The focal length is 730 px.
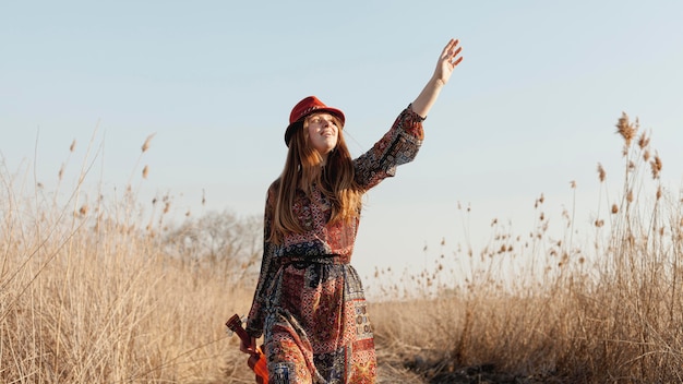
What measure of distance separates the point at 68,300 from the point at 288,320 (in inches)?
67.0

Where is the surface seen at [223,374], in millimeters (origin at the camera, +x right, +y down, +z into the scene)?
(-1047, 1616, 6438)

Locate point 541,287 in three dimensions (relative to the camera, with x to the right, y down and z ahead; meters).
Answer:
(1.74, 0.83, 6.34)

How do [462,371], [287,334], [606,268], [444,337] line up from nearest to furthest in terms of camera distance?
1. [287,334]
2. [606,268]
3. [462,371]
4. [444,337]

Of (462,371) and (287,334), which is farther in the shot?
(462,371)

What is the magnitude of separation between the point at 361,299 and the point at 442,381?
11.4 ft

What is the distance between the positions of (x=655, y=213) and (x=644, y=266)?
40 cm

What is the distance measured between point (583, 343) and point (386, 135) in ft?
9.24

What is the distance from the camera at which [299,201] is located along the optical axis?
11.2 feet

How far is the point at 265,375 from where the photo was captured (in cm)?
334

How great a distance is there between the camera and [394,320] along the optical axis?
10.3 m

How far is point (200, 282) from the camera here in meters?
7.91

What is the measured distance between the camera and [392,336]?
9.81 meters

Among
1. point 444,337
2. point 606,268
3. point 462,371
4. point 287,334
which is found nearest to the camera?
point 287,334

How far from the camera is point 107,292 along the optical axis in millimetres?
4508

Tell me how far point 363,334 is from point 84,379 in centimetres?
150

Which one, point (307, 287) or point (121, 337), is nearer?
point (307, 287)

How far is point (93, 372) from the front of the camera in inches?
148

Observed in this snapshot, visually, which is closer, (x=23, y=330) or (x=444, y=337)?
(x=23, y=330)

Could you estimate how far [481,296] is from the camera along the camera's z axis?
6.89m

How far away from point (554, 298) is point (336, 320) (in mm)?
3273

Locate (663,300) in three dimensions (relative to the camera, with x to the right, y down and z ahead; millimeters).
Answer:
(1950, 657, 4402)

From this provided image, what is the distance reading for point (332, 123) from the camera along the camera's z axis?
3533 millimetres
